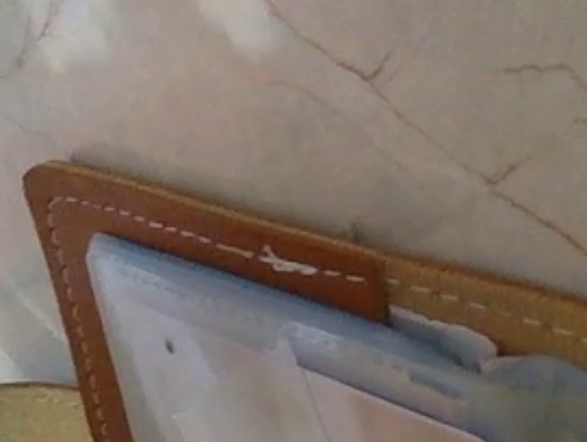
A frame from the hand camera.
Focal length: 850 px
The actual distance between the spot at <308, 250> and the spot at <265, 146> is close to 12 millimeters.
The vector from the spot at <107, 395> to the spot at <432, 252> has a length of 63 millimeters.
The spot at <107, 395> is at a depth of 125 millimeters.
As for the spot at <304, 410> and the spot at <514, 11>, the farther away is the spot at <304, 410>.
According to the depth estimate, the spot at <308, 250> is 87 millimeters from the camera.
